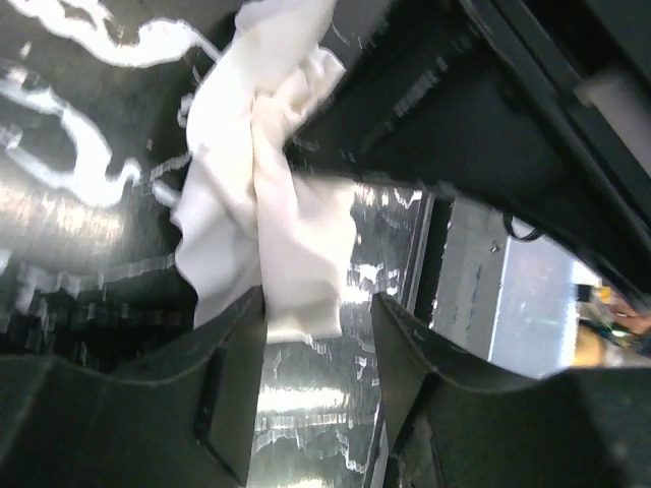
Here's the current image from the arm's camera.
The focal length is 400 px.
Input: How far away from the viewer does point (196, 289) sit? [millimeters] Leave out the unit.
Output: 135
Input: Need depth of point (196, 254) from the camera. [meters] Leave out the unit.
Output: 0.133
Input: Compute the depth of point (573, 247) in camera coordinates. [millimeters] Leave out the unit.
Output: 90
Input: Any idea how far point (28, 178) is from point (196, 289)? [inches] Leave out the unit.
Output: 2.3
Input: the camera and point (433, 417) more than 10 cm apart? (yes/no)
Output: No.
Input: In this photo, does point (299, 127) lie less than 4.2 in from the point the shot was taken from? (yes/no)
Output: No.
